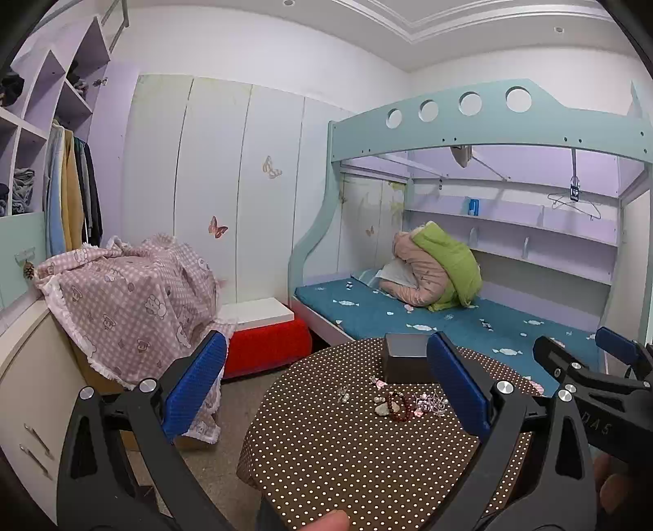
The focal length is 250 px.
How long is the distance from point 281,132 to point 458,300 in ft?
5.391

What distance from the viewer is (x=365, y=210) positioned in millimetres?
2014

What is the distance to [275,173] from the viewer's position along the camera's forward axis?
1545mm

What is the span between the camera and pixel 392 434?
12.37 inches

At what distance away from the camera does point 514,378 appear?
40.5cm

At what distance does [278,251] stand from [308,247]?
0.225 metres

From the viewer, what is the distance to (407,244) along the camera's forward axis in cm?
167.4

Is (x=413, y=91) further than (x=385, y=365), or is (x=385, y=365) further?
(x=413, y=91)

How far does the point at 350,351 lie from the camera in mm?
562

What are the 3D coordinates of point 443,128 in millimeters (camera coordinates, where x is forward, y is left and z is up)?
(934, -533, 610)

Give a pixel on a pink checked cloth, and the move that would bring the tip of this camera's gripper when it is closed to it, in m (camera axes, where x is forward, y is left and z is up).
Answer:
(130,302), offset (0.450, 0.596, -0.085)

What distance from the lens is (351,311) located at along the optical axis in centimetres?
146.3

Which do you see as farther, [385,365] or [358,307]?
[358,307]

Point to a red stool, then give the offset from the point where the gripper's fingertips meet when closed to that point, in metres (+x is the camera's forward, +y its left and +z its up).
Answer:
(266, 347), offset (1.230, 0.350, -0.455)

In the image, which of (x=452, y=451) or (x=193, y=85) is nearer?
(x=452, y=451)

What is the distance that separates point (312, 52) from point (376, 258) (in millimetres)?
1846

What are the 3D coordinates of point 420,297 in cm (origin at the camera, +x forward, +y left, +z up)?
(150.8, -59.8, -22.3)

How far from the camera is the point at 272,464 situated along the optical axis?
25.1cm

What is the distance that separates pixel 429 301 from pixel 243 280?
3.992 ft
